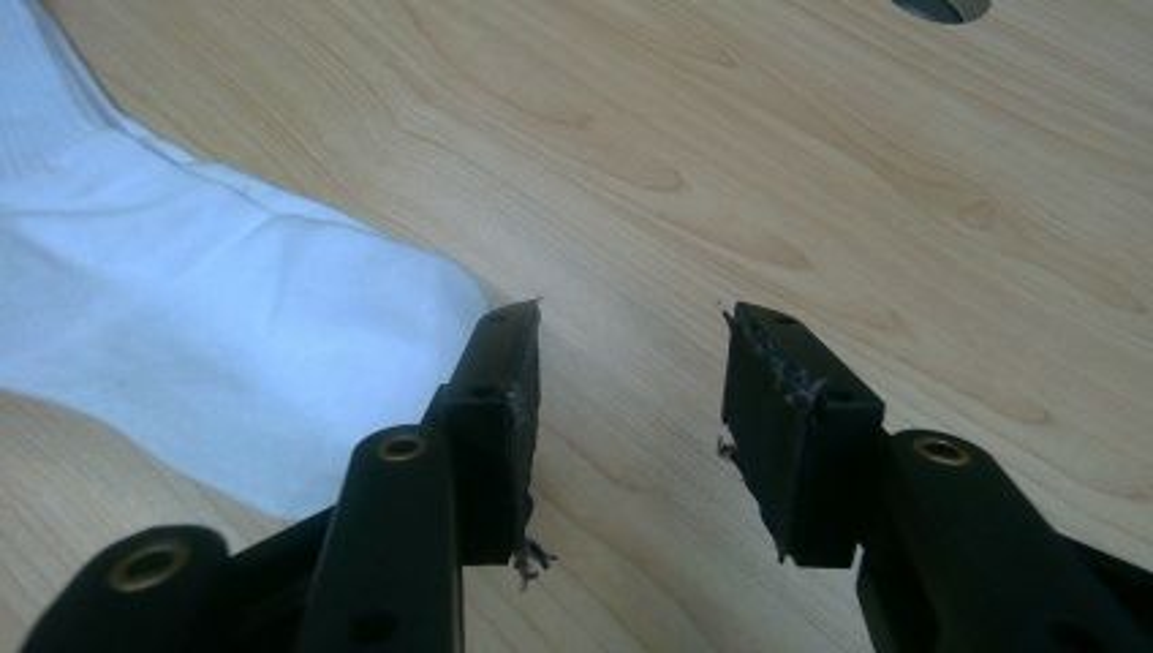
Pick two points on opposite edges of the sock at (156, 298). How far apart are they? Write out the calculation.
True size ~ 8.5 cm
Endpoints: (86, 411), (235, 171)
Size in pixels = sqrt((235 - 86)**2 + (411 - 171)**2) = 282 px
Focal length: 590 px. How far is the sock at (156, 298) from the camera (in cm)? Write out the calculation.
Distance = focal length * true size / size in pixels = 590 * 8.5 / 282 = 17.8 cm
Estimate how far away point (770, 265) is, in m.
0.196
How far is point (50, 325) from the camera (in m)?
0.170
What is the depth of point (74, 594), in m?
0.051
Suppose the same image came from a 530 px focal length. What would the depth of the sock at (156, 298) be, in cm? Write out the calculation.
Distance = focal length * true size / size in pixels = 530 * 8.5 / 282 = 16.0 cm
